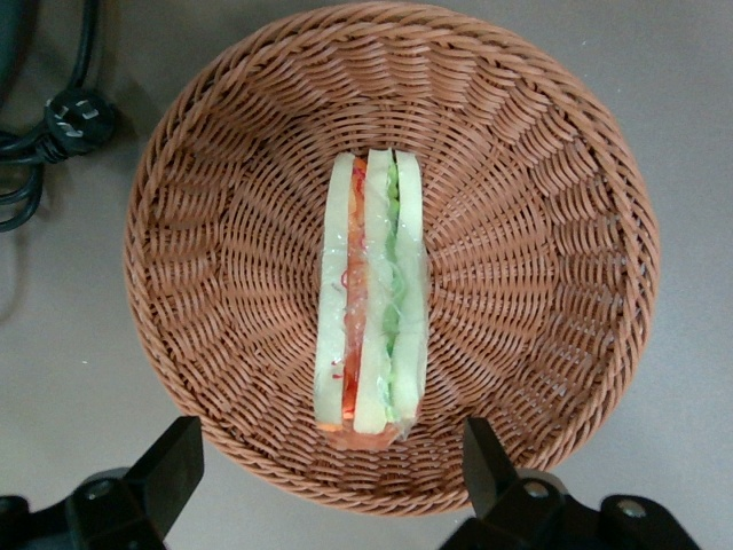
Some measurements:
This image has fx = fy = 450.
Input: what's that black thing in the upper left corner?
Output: it's a black power cord with a plug on it.
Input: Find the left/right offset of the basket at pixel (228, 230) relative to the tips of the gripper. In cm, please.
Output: left by 7.8 centimeters
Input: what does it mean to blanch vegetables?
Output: boil briefly, then cool in ice water
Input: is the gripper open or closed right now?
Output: the gripper is open, with its two black jaws spread well apart.
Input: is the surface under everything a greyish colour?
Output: yes, it's grey
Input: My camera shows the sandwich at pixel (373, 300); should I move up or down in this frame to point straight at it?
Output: up
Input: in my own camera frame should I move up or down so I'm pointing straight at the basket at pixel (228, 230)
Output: up
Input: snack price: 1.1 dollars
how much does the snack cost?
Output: 1.1 dollars
